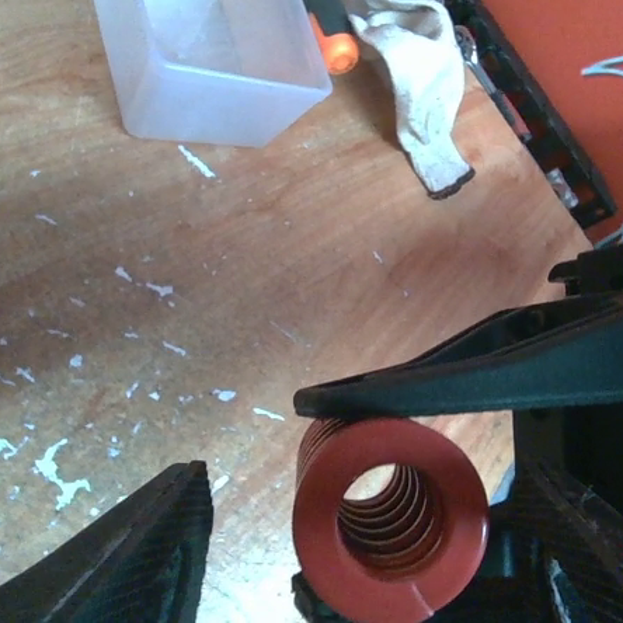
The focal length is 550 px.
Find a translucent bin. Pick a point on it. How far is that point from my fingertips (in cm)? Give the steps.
Where the fingertips would meet: pixel (360, 485), depth ≈ 9.5 cm
Translucent bin: pixel (192, 76), depth ≈ 27.0 cm
Ahead = object depth - fingertip depth = 27.0 - 9.5 = 17.5 cm
Right of the fingertips ≈ -8.2 cm
Down from the fingertips ≈ -14.1 cm
Total distance = sqrt(ahead^2 + right^2 + down^2) = sqrt(17.5^2 + (-8.2)^2 + (-14.1)^2) = 23.9 cm
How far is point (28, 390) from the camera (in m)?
0.237
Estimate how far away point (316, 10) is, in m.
0.416
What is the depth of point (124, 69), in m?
0.296
